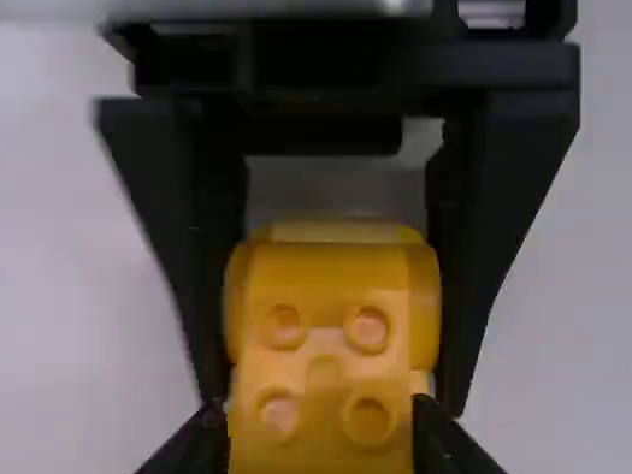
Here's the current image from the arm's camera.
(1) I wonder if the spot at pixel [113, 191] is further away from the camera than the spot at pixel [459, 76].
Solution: Yes
